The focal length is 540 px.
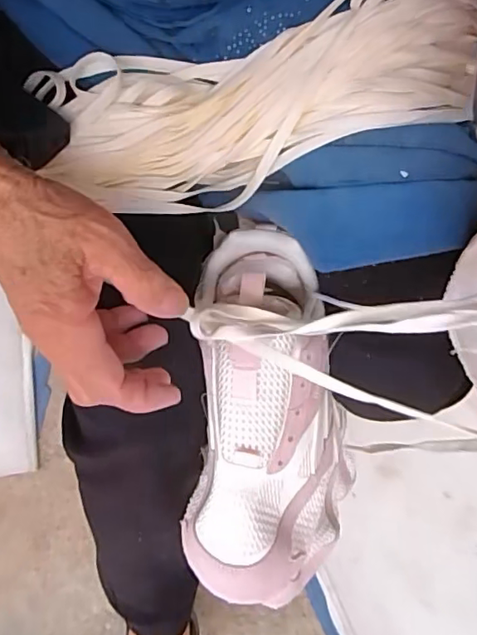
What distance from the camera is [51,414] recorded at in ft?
2.417

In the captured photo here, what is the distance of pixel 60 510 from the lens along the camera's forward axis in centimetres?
74.4

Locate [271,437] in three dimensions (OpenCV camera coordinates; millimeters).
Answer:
(20, 70, 343)

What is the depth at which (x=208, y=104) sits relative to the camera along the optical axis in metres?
0.327

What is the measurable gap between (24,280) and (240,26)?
197 millimetres

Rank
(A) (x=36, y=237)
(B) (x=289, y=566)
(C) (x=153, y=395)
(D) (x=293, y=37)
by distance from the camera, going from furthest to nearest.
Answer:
(B) (x=289, y=566), (D) (x=293, y=37), (C) (x=153, y=395), (A) (x=36, y=237)

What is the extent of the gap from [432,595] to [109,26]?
773 mm

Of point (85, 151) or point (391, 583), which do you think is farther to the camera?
point (391, 583)

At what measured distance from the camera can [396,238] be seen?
1.087ft

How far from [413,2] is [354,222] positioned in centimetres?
14.2

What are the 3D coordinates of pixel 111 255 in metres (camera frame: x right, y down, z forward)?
(-0.060, -0.030, 0.254)

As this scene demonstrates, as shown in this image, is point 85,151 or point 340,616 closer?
point 85,151

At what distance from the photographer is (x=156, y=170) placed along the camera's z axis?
332 mm

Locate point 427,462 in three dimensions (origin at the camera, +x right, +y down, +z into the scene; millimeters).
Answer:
(255, 188, 760)

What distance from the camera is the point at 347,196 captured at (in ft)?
1.083

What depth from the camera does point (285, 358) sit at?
0.312 m

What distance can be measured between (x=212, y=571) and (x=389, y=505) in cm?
46.5

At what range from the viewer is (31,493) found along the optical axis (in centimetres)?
74.4

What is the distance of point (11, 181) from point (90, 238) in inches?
1.77

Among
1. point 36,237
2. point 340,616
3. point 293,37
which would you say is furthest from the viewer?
point 340,616

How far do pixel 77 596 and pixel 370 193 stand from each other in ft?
2.186

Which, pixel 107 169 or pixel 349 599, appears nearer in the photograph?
pixel 107 169

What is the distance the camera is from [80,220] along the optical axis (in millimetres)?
249
